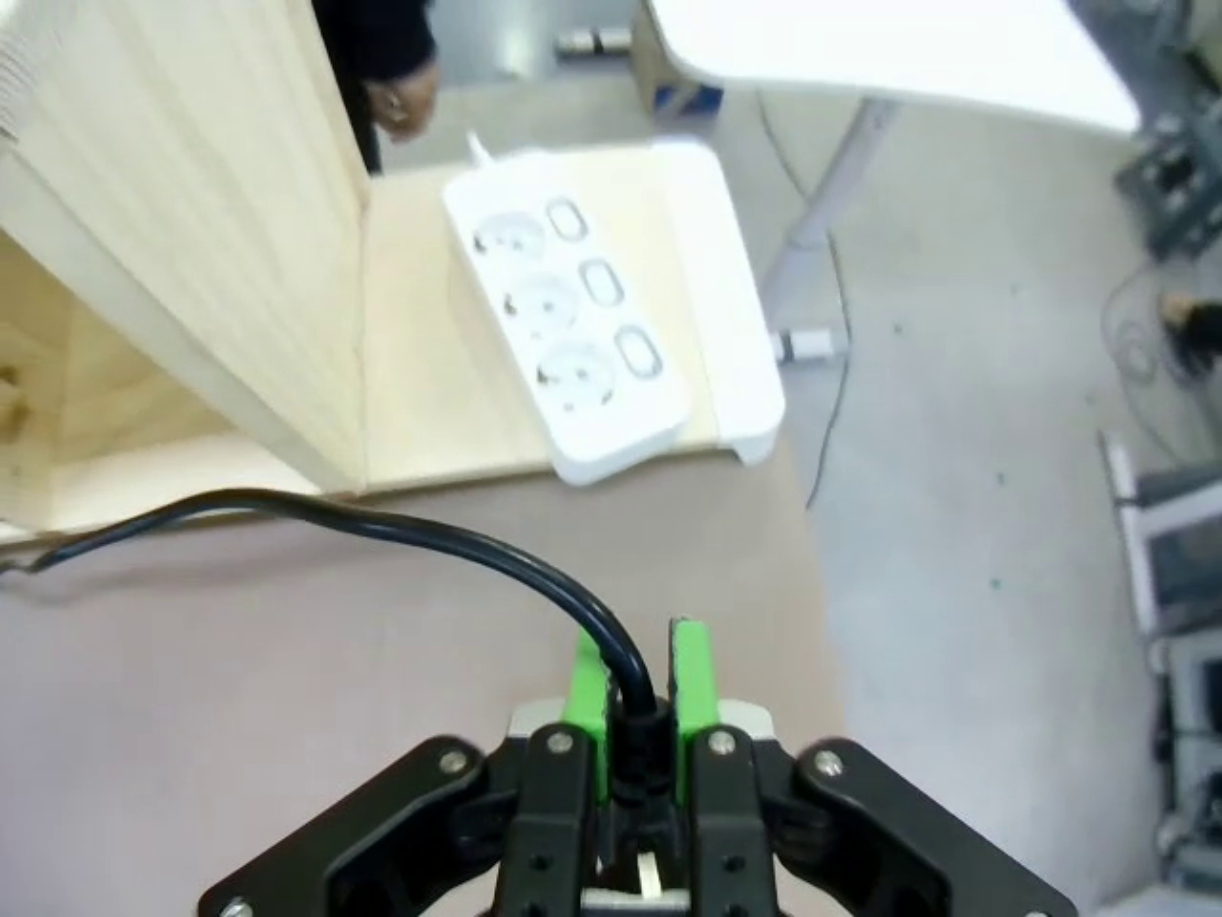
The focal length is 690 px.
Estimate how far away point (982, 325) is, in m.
1.536
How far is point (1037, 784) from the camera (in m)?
1.260
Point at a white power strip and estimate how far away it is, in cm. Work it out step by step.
Position in the image: (608, 392)
Endpoints: (500, 324), (621, 272)
Apparent span = √((621 − 500)² + (324 − 272)²) = 132 px
Actual span ≈ 6.7 cm
Depth = focal length × actual span / apparent span = 690 × 6.7 / 132 = 35.0 cm
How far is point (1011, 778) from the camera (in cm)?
126.0
